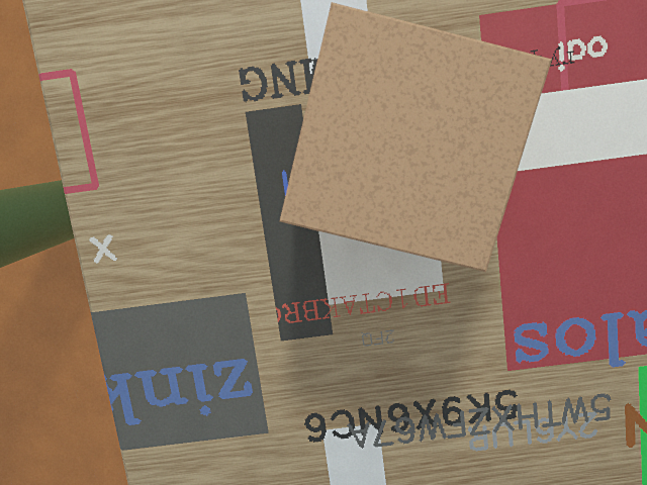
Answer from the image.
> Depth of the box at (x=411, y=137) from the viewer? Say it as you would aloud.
seven inches
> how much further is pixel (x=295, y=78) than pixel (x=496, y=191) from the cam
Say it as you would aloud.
three inches
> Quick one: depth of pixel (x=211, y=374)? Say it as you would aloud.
eleven inches
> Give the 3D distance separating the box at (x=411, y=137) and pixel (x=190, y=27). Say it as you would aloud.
five inches
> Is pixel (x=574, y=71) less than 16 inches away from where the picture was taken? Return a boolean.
true
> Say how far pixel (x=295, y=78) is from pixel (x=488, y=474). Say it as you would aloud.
nine inches
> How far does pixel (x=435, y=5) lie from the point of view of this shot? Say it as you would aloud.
ten inches
